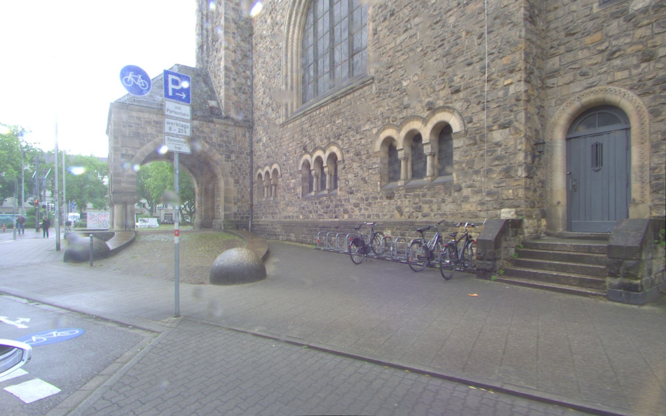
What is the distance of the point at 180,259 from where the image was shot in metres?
11.0

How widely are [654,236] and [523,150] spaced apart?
2.97m

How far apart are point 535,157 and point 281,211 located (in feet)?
40.2

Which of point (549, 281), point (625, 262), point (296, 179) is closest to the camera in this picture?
point (625, 262)

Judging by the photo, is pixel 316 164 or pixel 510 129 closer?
pixel 510 129

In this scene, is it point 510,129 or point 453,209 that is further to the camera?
point 453,209

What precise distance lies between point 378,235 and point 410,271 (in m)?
2.56

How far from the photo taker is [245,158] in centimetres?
2050

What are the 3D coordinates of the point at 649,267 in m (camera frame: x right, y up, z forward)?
(4.72, -0.76, 5.09)

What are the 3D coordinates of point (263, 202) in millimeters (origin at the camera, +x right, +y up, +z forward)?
(-4020, 668, 19483)

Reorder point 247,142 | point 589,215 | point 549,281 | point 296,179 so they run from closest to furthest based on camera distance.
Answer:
point 549,281
point 589,215
point 296,179
point 247,142

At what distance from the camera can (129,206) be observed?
1716cm

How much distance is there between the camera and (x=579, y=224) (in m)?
7.83

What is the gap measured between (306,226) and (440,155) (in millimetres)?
7151

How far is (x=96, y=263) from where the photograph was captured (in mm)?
10625

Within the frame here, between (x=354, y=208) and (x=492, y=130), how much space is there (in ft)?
18.2

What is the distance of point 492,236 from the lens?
699cm

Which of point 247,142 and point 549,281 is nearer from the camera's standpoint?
point 549,281

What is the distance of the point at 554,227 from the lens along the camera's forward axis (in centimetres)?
805

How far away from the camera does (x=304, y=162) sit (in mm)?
15699

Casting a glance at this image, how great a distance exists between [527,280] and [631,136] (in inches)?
151

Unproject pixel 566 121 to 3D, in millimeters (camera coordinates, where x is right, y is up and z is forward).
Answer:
(5402, 2082, 7898)

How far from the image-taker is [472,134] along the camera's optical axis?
865 cm
